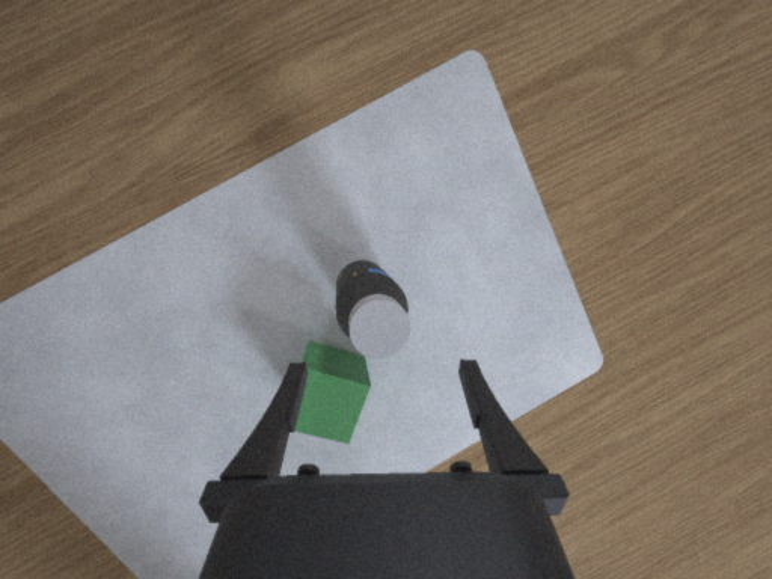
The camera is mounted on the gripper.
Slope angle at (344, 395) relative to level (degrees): 0°
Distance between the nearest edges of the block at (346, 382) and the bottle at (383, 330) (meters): 0.036 metres
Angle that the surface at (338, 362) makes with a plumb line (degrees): 0°
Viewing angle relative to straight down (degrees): 14°
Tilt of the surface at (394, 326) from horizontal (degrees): 0°
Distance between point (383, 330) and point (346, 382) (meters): 0.087 metres
